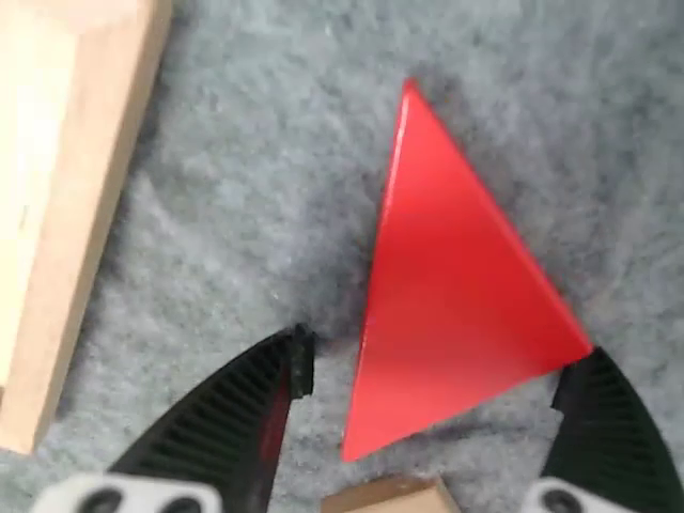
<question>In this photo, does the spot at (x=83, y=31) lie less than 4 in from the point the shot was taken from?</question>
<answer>Yes</answer>
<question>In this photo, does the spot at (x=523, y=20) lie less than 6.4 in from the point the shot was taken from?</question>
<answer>Yes</answer>
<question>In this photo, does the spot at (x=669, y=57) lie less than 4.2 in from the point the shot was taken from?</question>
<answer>Yes</answer>
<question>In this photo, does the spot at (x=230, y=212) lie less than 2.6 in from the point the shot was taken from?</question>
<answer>No</answer>
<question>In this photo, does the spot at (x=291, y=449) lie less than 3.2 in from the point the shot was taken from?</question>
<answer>No</answer>
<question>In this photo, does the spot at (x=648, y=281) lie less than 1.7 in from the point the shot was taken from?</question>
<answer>No</answer>
